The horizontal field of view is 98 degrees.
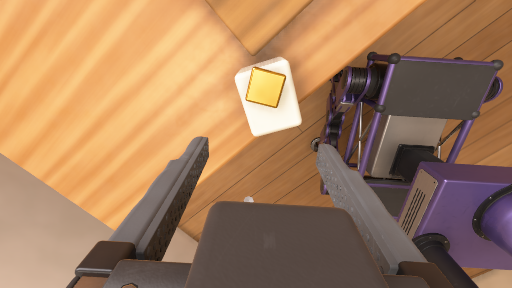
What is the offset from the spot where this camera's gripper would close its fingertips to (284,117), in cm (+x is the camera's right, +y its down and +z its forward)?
(3.7, -4.4, 16.7)

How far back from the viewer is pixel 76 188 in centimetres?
50.6

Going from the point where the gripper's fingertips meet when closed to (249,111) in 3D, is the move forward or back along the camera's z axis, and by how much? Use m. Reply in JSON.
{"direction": "forward", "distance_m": 0.164}

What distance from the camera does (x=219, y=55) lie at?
1.268 feet

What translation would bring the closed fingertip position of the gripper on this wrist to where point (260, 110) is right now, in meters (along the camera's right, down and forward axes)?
(0.001, -0.054, 0.163)

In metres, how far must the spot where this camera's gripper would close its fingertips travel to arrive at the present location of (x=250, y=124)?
0.179

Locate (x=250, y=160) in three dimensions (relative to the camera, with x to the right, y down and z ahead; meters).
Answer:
(-0.034, 0.101, 1.374)

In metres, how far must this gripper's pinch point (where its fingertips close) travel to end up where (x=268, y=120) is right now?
0.175

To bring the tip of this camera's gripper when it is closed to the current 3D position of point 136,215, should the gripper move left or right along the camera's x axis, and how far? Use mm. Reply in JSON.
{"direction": "left", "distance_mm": 52}

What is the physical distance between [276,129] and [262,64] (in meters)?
0.098

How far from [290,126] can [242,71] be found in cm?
10.7

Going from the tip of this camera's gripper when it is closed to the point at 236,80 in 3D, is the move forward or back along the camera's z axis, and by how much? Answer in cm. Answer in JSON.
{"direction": "forward", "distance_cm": 14.8}

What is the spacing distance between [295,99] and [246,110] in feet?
0.240

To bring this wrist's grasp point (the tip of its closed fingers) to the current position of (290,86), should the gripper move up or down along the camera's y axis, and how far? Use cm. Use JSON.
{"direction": "up", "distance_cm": 8.6}

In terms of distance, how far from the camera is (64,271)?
963 millimetres

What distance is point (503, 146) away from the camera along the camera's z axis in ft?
4.274

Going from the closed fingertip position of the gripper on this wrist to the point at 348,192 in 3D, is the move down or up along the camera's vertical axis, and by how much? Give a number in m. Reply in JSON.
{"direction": "down", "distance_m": 0.019}

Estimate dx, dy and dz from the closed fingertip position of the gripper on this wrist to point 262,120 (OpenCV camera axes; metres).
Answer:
(0.004, -0.040, 0.170)

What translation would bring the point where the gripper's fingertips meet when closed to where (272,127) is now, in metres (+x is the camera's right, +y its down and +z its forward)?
(0.020, -0.030, 0.174)

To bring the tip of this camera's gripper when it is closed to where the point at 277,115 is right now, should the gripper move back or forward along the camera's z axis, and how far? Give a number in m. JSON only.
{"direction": "forward", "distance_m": 0.166}
